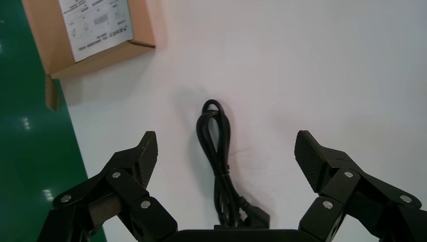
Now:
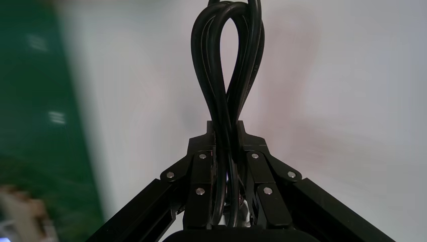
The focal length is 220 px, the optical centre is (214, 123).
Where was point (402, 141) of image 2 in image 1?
[269, 144]
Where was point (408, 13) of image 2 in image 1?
[244, 75]
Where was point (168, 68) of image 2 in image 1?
[126, 128]
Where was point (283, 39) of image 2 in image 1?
[189, 97]
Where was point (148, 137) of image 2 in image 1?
hidden
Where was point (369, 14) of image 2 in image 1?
[227, 77]
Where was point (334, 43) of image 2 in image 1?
[216, 95]
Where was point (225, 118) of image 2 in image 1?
moved
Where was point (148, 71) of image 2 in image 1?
[112, 132]
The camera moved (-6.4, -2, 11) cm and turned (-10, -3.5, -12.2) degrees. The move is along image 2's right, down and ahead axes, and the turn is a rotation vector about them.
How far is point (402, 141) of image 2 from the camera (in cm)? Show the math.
In image 1: (269, 144)
Lens distortion: small
Without the rotation = (269, 144) rotated by (10, 3.5, 12.2) degrees = (281, 119)
Shift in x = 281 - 402 = -121 px
Pixels from centre = 281 - 214 = 67 px
Depth = (focal length × move right - pixels from centre × move ahead) / shift = (220 × (-6.4) - 67 × 11) / (-121) = (-1408 - 737) / (-121) = -2145 / (-121) = 17.7 cm
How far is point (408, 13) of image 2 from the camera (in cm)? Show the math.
In image 1: (244, 75)
Lens distortion: small
Without the rotation = (244, 75) rotated by (10, 3.5, 12.2) degrees = (274, 42)
Shift in x = 274 - 408 = -134 px
Pixels from centre = 274 - 214 = 60 px
Depth = (focal length × move right - pixels from centre × move ahead) / shift = (220 × (-6.4) - 60 × 11) / (-134) = (-1408 - 660) / (-134) = -2068 / (-134) = 15.4 cm
